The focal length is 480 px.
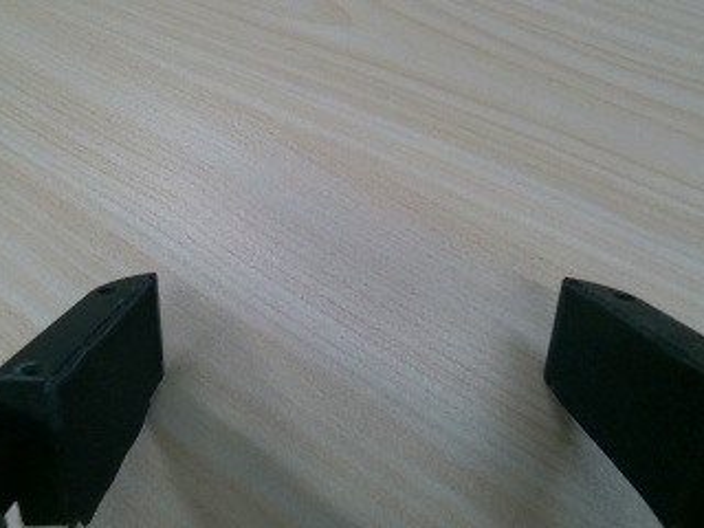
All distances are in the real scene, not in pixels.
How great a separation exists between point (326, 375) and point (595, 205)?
8.4cm

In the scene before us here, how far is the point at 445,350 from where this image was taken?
0.360 feet

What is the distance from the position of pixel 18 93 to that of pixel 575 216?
164 mm

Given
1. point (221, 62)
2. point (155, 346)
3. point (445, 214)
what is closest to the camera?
point (155, 346)

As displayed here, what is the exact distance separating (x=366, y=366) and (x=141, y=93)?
0.105 meters

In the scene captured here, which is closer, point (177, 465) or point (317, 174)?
point (177, 465)

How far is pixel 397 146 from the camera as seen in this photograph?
0.136 m

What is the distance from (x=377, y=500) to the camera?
9.4 centimetres

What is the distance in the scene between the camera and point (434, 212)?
12.7 centimetres

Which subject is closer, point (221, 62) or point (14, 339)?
point (14, 339)

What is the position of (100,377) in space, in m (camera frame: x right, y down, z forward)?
(-0.034, 0.015, 0.061)

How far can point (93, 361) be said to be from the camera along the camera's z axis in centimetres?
5.9

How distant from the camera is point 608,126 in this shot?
0.146m

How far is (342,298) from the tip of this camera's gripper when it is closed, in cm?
0.2

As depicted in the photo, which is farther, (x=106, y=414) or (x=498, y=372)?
(x=498, y=372)

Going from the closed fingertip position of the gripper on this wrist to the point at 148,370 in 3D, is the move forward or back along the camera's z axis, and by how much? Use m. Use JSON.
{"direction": "back", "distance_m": 0.031}

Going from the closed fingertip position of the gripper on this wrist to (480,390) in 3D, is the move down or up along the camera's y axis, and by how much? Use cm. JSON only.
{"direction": "down", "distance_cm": 2.1}

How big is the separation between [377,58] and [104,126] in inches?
3.39

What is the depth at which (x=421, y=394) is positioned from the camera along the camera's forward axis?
105 mm

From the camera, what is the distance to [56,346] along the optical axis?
0.056 metres

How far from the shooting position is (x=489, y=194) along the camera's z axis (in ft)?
0.430

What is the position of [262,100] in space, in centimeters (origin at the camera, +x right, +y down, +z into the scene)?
(-2.7, -4.9, 14.1)

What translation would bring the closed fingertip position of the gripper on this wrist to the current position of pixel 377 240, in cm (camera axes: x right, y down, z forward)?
(0.8, -1.2, 0.9)

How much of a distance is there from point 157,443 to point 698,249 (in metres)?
0.137

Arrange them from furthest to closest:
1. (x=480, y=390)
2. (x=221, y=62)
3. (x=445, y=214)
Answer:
(x=221, y=62)
(x=445, y=214)
(x=480, y=390)

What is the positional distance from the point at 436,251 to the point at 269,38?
0.299ft

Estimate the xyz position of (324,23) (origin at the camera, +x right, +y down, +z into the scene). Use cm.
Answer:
(-0.9, -8.1, 15.9)
